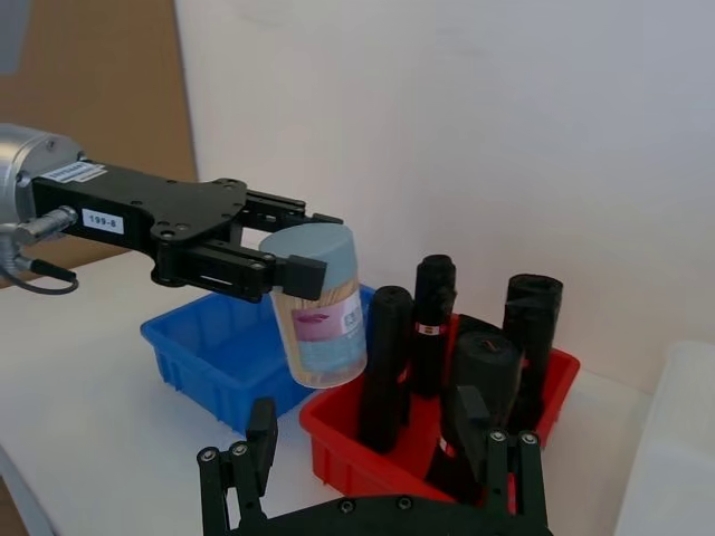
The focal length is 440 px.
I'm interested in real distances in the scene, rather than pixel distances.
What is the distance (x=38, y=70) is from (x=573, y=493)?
87.5 cm

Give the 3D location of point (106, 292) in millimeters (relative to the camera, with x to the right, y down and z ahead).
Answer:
(-386, 36, 677)

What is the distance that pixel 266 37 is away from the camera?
2.253ft

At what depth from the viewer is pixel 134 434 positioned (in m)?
0.44

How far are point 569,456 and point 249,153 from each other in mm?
677

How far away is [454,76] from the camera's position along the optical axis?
1.729ft

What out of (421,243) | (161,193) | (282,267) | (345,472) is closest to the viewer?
(282,267)

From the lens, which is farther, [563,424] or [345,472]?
[563,424]

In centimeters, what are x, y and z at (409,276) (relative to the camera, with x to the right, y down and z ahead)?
(8.2, 1.2, 67.1)

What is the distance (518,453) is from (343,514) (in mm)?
60

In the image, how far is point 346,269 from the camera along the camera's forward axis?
0.22m

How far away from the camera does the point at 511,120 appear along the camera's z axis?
50.2 cm

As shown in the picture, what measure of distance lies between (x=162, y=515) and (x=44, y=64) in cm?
66.9

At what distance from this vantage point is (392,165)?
0.62 metres

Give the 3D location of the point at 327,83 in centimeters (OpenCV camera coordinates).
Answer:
(-4.1, -27.3, 64.5)

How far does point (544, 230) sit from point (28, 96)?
757 millimetres

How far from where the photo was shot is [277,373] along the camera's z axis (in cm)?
42.9

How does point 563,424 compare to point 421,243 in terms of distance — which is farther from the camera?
point 421,243

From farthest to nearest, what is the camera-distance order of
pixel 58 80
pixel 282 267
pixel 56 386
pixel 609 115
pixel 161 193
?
pixel 58 80, pixel 56 386, pixel 609 115, pixel 161 193, pixel 282 267

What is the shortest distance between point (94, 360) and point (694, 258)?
0.68m

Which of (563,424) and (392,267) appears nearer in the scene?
(563,424)

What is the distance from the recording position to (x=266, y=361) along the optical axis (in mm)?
553

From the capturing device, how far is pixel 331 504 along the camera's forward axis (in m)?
0.11
